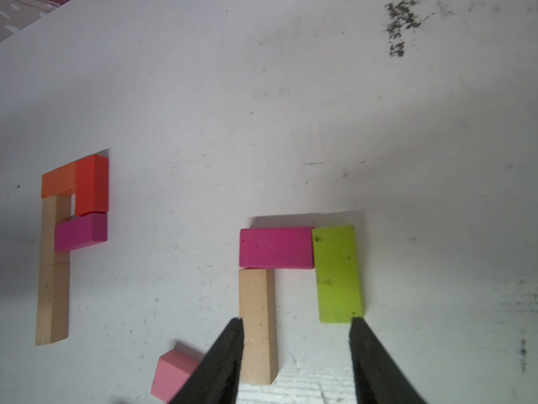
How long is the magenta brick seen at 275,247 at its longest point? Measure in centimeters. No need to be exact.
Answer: It's 6 centimeters long.
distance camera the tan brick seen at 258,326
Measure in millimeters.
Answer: Looks like 169 millimeters.
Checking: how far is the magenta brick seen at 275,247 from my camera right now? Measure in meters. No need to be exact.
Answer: 0.17 meters from the camera.
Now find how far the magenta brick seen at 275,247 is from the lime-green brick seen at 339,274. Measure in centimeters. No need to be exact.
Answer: Best guess: 5 centimeters.
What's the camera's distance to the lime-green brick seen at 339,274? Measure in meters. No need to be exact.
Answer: Close to 0.16 meters.
